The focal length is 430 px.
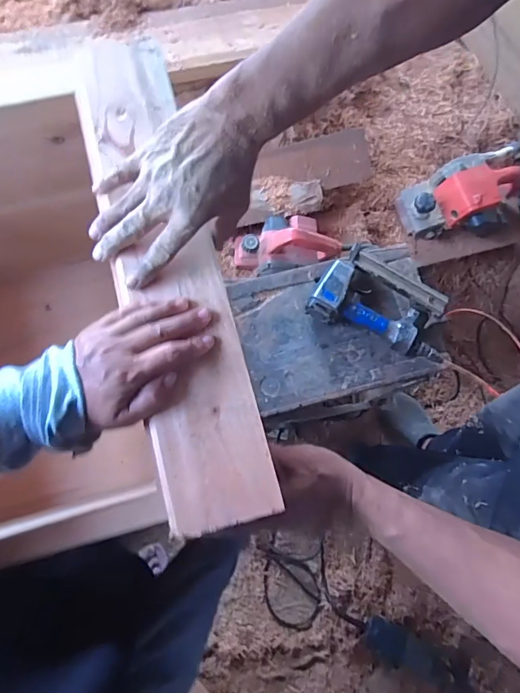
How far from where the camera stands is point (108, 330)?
358mm

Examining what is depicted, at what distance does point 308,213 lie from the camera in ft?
3.55

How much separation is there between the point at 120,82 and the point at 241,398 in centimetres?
35.0

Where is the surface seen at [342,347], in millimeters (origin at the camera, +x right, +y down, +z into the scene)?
(154, 0, 818)

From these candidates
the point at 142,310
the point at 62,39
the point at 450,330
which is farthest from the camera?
the point at 450,330

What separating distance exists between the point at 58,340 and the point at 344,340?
0.53 meters

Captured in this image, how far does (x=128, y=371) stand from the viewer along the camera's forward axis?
34.0 cm

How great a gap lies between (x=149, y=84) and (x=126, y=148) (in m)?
0.08

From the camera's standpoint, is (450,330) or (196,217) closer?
(196,217)

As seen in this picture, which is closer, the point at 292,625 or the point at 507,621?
the point at 507,621

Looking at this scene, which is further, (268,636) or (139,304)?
(268,636)

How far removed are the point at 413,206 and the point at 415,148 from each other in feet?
0.98

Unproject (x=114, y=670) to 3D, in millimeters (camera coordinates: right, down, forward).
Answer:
(-135, 300, 419)

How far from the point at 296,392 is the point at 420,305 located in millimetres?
288

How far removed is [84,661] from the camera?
407 mm

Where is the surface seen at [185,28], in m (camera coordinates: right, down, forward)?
(-0.193, -0.818, 1.075)

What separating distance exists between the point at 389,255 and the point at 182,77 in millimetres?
669

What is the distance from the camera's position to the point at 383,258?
0.86m

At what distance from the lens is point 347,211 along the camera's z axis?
1.16 m

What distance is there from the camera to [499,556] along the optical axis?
13.49 inches

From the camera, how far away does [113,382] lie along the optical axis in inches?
13.35

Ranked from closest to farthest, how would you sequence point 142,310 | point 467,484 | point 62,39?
1. point 142,310
2. point 467,484
3. point 62,39

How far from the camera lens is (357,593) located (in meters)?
1.17
